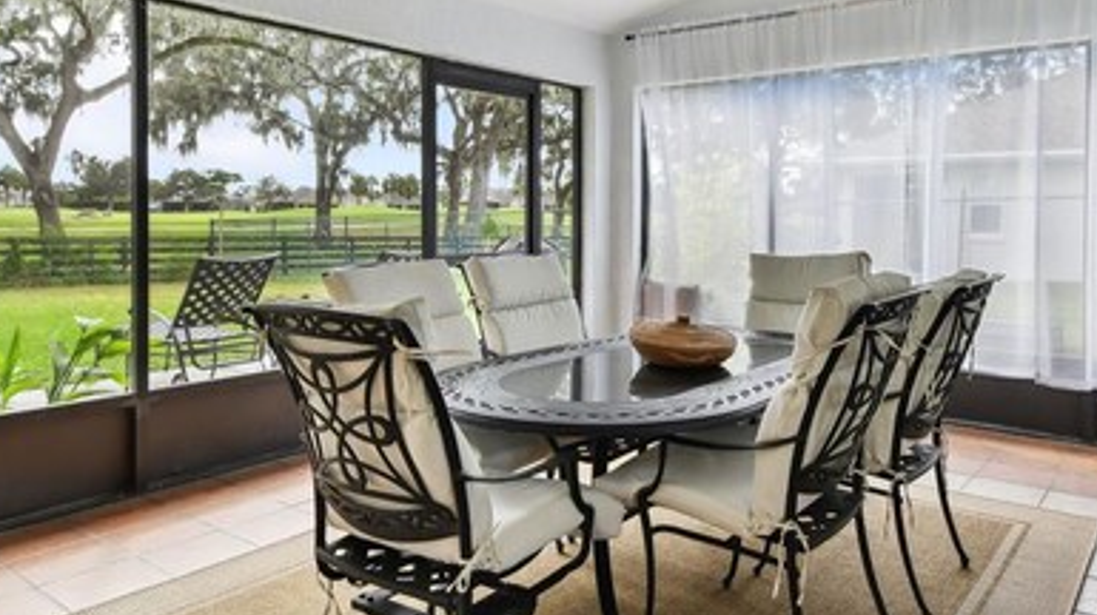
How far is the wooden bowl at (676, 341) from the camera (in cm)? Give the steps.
Endpoints: (631, 344), (737, 344)
True span ~ 32.9 cm
Span in the image = 737 - 631 = 106 px
Focal length ~ 800 px
Depth = focal length * true span / span in the image = 800 * 32.9 / 106 = 248.3 cm
